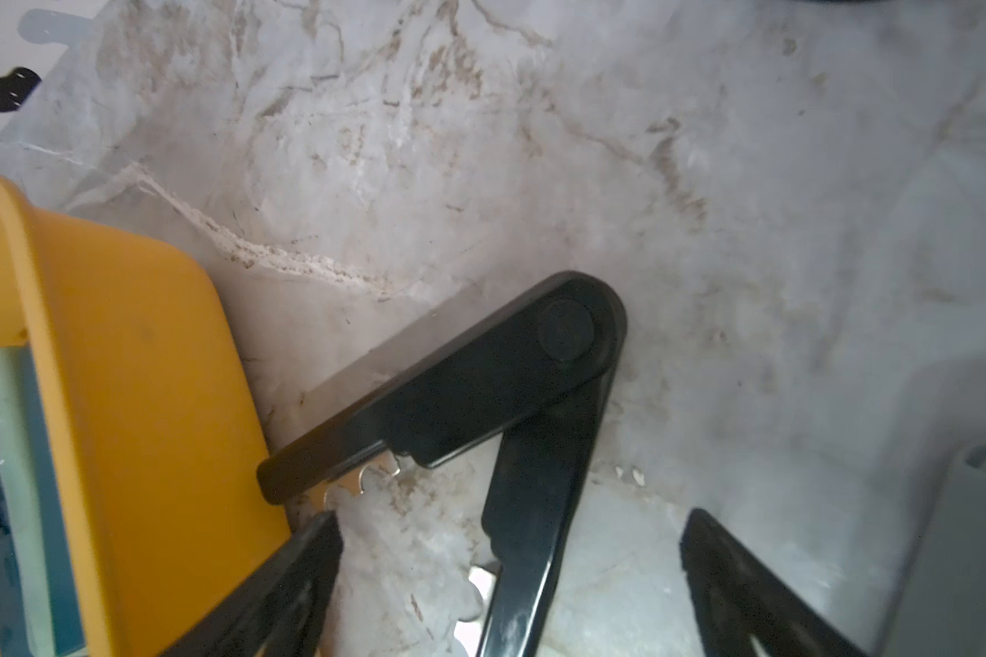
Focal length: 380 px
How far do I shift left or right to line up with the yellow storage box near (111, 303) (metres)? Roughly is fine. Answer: Left 0.14 meters.
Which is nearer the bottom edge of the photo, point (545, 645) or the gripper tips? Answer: Point (545, 645).
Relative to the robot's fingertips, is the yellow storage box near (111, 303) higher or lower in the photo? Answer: Higher.
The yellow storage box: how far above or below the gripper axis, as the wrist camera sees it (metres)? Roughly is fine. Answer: Up 0.03 meters.
